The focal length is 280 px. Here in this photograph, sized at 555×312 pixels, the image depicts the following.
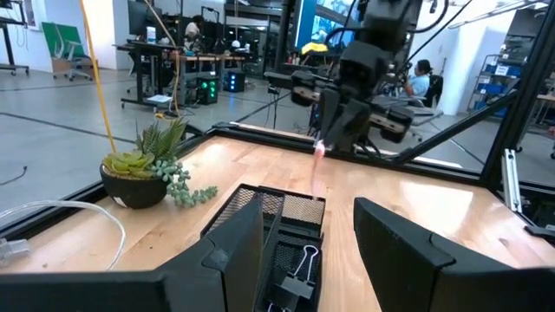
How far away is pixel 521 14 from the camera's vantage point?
436.0 cm

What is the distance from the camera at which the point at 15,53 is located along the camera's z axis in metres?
4.46

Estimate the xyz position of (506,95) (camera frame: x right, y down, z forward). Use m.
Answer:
(0.516, -0.143, 0.631)

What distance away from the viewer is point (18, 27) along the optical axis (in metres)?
4.34

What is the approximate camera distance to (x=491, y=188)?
0.68 meters

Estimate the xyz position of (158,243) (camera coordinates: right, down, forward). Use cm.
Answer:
(-15.1, 10.5, 34.8)

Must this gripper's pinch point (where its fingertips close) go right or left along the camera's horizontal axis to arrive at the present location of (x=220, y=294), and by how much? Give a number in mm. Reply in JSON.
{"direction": "left", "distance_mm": 22}

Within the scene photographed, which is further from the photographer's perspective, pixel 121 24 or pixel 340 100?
pixel 121 24

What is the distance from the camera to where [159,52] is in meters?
3.77

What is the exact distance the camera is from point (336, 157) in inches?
29.76

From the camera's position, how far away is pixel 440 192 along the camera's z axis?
626 mm

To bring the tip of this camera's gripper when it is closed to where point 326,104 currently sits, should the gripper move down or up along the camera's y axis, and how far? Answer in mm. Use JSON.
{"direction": "up", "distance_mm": 93}

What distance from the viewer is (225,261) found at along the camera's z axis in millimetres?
62

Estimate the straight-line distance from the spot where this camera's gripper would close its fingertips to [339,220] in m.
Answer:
0.37

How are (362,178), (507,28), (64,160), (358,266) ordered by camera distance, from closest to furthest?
(358,266) < (362,178) < (64,160) < (507,28)

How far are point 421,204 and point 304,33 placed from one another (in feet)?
3.39

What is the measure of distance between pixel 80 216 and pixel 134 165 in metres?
0.10

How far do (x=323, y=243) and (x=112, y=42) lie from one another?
5.66m

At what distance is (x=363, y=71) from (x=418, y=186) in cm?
38.6

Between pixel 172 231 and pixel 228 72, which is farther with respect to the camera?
pixel 228 72

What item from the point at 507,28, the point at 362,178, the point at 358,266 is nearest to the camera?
the point at 358,266

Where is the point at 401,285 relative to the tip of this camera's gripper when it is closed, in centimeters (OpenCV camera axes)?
(2.1, 1.4, -3.8)

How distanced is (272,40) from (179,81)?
1.75 meters

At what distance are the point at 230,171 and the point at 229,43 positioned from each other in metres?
4.86

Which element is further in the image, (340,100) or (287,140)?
(287,140)

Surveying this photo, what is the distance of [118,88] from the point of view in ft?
15.05

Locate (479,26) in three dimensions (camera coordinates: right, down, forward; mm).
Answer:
(3196, -2114, 4434)
